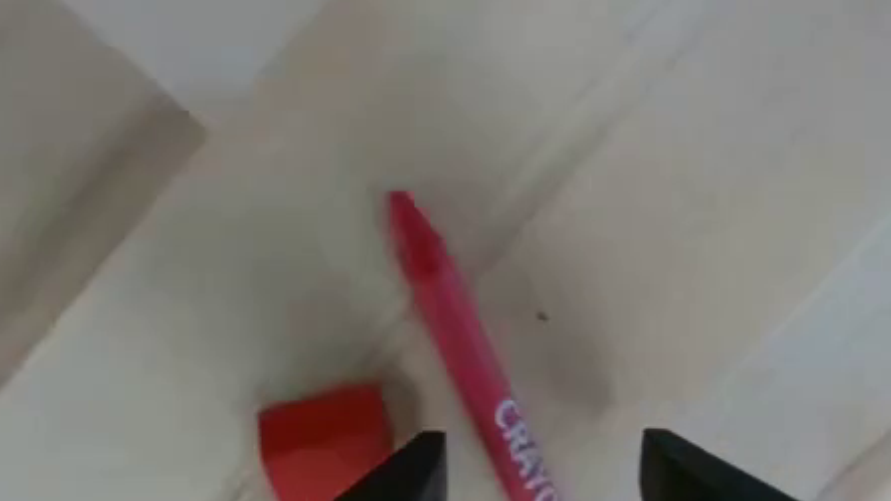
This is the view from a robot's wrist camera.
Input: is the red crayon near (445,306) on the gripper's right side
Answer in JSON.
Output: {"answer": false}
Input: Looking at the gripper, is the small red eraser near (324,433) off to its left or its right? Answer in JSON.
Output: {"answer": "left"}
